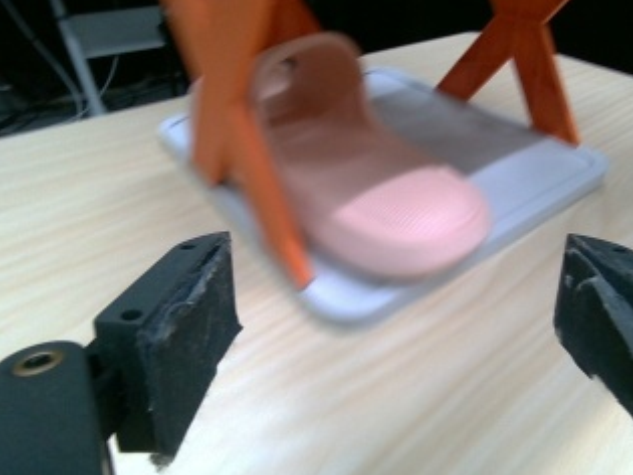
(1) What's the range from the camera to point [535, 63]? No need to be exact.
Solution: Roughly 306 mm.
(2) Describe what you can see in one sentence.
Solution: A pink slipper rests on a pale grey tray on a light wood-grain surface, with orange crossed legs standing on the tray and my dark gripper fingers at the edges of the view.
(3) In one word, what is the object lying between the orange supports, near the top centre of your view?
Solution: Slipper
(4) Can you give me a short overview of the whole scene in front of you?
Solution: I'm looking across a light wood-grain surface with a pale grey tray on it, holding a pink slipper beneath orange crossed supports. The two dark fingers of my gripper show at the left and right edges. Behind the surface it is mostly dark, with a grey frame and some cables at the upper left.
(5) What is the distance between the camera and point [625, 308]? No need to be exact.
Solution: Roughly 72 mm.
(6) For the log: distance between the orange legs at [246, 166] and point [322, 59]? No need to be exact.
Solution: Roughly 104 mm.
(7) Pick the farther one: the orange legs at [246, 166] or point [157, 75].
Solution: Point [157, 75].
